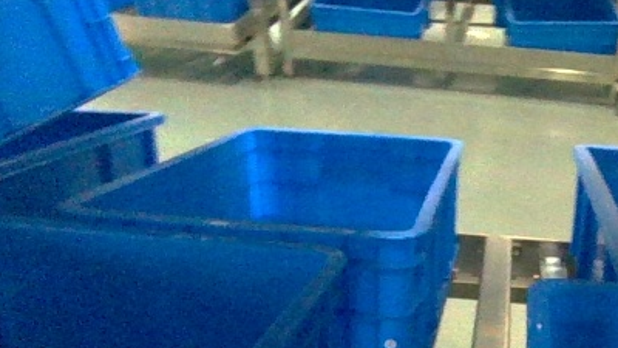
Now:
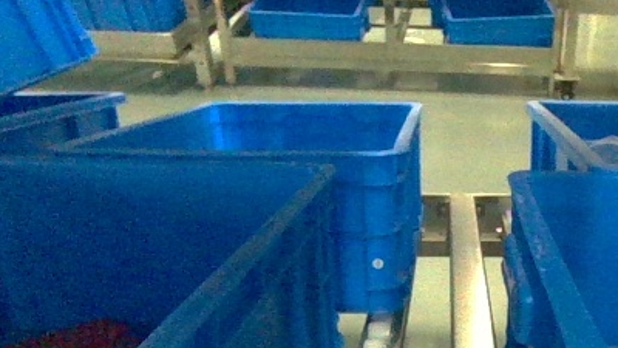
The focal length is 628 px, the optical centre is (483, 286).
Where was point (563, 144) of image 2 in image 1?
[603, 223]
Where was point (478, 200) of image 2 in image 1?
[516, 243]
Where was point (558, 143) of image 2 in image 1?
[599, 219]
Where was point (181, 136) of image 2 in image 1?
[212, 169]
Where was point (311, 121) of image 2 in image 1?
[347, 153]
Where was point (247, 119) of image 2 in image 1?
[284, 147]
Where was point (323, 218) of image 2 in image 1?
[324, 319]
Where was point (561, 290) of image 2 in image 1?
out of view
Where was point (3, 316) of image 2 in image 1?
out of view
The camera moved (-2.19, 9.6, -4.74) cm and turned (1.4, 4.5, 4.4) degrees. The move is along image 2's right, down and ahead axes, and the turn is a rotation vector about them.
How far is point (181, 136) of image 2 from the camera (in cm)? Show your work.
Same point in image 1: (212, 169)
Lens distortion: small
Corrected for the turn = (212, 169) rotated by (-1.4, -4.5, -4.4) degrees = (145, 204)
Shift in y = 204 - 136 = 68 px
Pixels from centre = 204 - 286 = -82 px
Depth = (focal length * move down - pixels from centre * move ahead) / shift = (628 * 9.6 - (-82) * (-4.74)) / 68 = (6028.8 - 388.68) / 68 = 5640.12 / 68 = 82.9 cm
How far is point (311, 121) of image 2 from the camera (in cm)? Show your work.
Same point in image 1: (347, 153)
Lens distortion: small
Corrected for the turn = (347, 153) rotated by (-1.4, -4.5, -4.4) degrees = (286, 179)
Shift in y = 179 - 121 = 58 px
Pixels from centre = 179 - 286 = -107 px
Depth = (focal length * move down - pixels from centre * move ahead) / shift = (628 * 9.6 - (-107) * (-4.74)) / 58 = (6028.8 - 507.18) / 58 = 5521.62 / 58 = 95.2 cm
